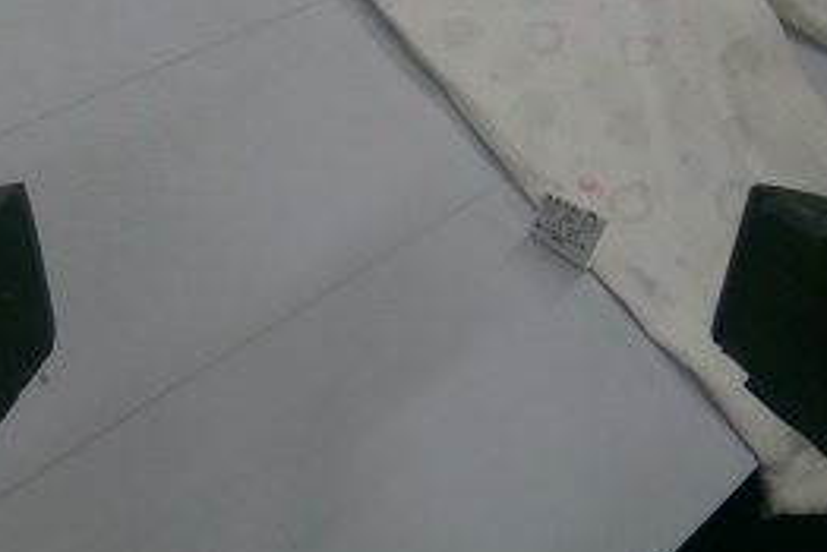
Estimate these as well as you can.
To grasp the small white care label at x=569, y=228, the gripper must open about 1.8cm.
From where the picture was taken, the small white care label at x=569, y=228 is about 19.7cm away.
